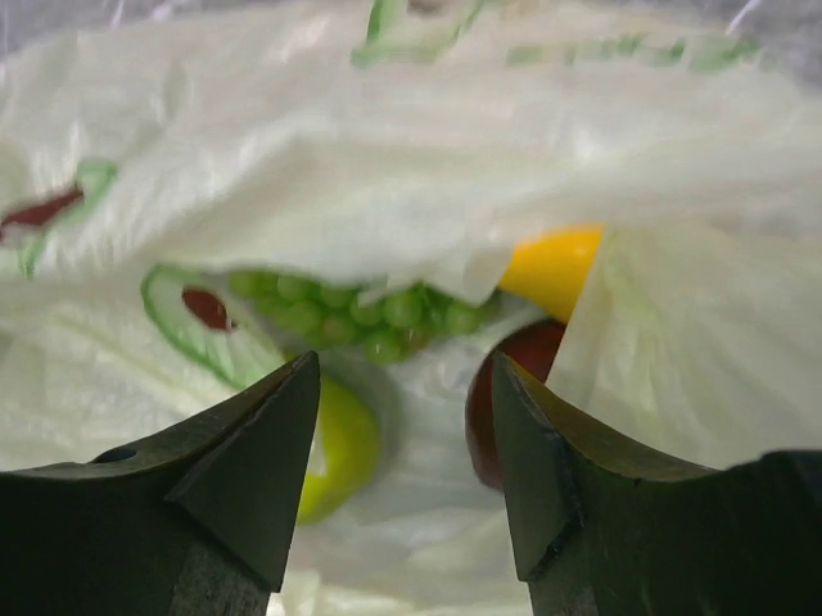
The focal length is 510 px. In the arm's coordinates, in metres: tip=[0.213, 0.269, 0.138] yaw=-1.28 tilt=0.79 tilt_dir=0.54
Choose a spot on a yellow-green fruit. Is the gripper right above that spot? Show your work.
Yellow-green fruit: pixel (347, 424)
Going straight down, the gripper lands at: (462, 320)
Error right in the picture ≈ -0.055 m
Error up in the picture ≈ -0.052 m
Picture right, in the arm's axes = (cos(yaw), sin(yaw)) = (cos(-1.28), sin(-1.28)) = (0.287, -0.958)
Picture up, in the arm's axes = (-sin(yaw), cos(yaw)) = (0.958, 0.287)
Move = error right · picture right + error up · picture up = -0.055 · (0.287, -0.958) + (-0.052) · (0.958, 0.287) = (-0.066, 0.038) m
New position = tip + move = (0.213, 0.269) + (-0.066, 0.038) = (0.147, 0.307) m
Distance to move = √((-0.066)² + 0.038²) = 0.076 m
Lined up (within 0.02 m)? 0.076 ≥ 0.02, so no
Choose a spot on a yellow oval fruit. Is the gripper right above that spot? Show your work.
Yellow oval fruit: pixel (546, 272)
Going straight down, the gripper lands at: (462, 320)
Error right in the picture ≈ 0.040 m
Error up in the picture ≈ 0.025 m
Picture right, in the arm's axes = (cos(yaw), sin(yaw)) = (cos(-1.28), sin(-1.28)) = (0.287, -0.958)
Picture up, in the arm's axes = (-sin(yaw), cos(yaw)) = (0.958, 0.287)
Move = error right · picture right + error up · picture up = 0.040 · (0.287, -0.958) + 0.025 · (0.958, 0.287) = (0.035, -0.031) m
New position = tip + move = (0.213, 0.269) + (0.035, -0.031) = (0.248, 0.238) m
Distance to move = √(0.035² + (-0.031)²) = 0.047 m
Lined up (within 0.02 m)? 0.047 ≥ 0.02, so no
